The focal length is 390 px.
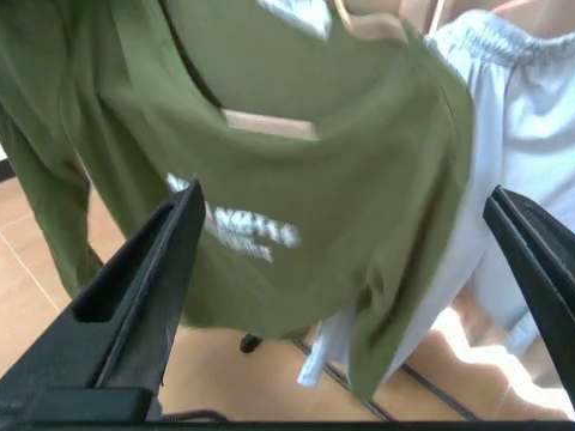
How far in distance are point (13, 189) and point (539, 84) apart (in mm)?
1769

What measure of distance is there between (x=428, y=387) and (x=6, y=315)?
1245mm

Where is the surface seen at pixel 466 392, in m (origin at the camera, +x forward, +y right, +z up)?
(1.028, 0.496, -0.489)

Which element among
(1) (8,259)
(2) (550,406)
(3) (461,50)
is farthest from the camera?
(1) (8,259)

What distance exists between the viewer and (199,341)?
1.162 m

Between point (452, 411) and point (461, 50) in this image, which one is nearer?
point (461, 50)

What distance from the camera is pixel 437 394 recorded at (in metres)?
1.025

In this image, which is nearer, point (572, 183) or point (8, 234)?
point (572, 183)

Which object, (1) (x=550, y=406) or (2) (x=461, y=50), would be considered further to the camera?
(1) (x=550, y=406)

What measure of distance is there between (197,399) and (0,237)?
3.042 ft

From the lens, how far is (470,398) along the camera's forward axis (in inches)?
40.00

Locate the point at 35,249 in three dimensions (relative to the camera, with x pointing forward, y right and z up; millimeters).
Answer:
(1377, -847, -116)

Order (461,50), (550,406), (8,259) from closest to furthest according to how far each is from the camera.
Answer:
(461,50) < (550,406) < (8,259)

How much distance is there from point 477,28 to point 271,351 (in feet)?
3.274

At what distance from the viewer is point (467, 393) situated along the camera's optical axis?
3.363ft

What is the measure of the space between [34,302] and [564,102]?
1.421 m

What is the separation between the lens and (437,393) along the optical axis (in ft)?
3.363

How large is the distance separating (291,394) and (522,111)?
91.2 centimetres

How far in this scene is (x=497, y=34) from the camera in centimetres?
35.2

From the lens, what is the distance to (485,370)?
1060 millimetres

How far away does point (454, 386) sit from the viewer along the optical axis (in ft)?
3.407

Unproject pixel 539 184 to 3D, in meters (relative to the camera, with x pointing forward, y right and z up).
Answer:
(0.480, 0.331, 0.040)

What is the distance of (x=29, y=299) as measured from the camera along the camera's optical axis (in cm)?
125.0
